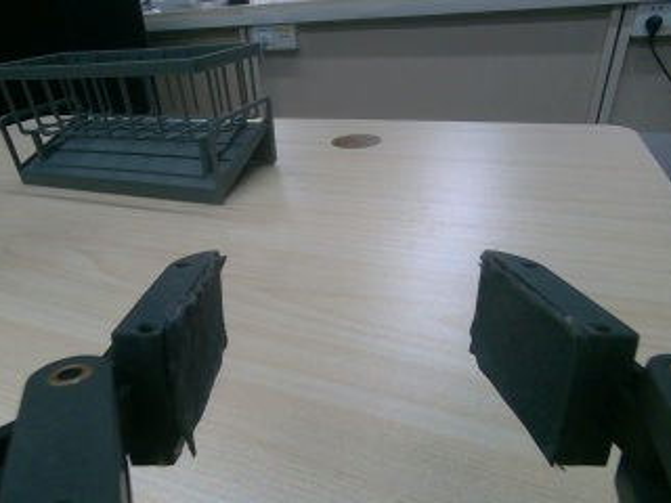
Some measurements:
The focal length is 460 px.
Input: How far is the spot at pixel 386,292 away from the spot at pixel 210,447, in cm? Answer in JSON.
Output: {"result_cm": 11.8}
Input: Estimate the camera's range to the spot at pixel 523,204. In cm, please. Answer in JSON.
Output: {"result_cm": 32.5}
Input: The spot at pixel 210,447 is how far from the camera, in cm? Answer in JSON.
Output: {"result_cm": 16.4}
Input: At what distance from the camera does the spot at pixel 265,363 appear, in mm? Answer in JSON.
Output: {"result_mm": 200}
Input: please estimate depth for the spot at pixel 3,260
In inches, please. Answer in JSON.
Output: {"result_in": 11.3}
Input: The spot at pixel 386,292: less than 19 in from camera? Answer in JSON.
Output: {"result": true}
